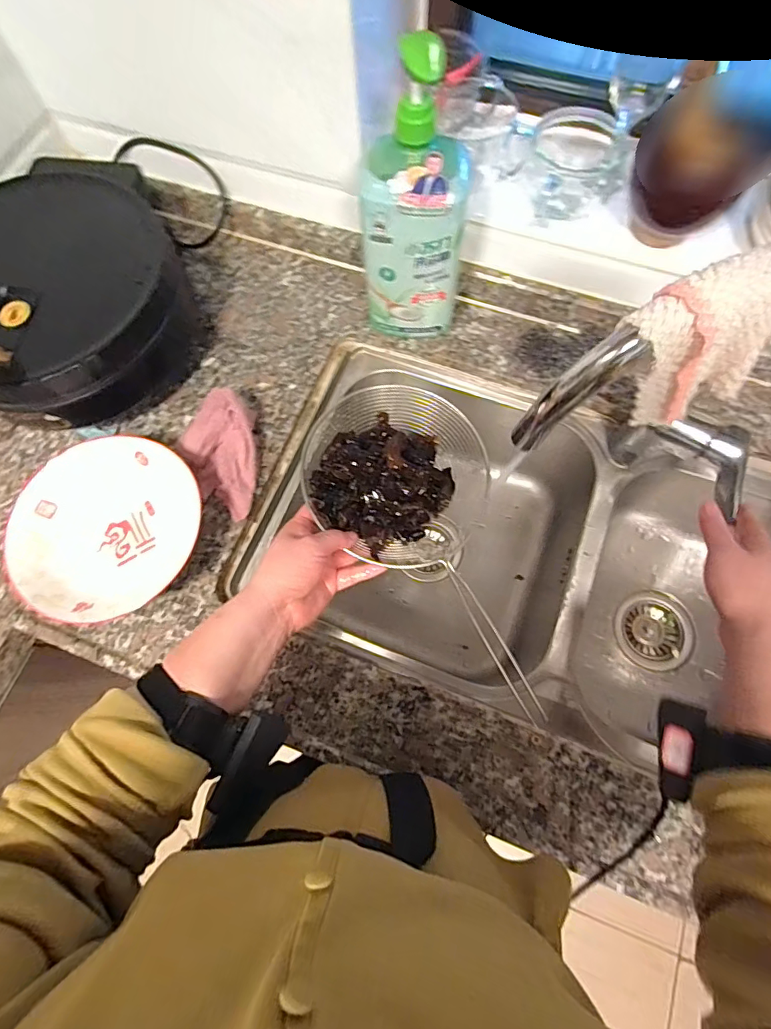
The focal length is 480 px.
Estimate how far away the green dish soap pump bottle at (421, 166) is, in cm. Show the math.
Edges: (433, 32), (394, 335)
Real size ≈ 31.9 cm
Size in pixels = √((433 − 394)² + (335 − 32)²) = 305 px
Distance = focal length × real size ÷ size in pixels = 480 × 31.9 ÷ 305 = 50.2 cm
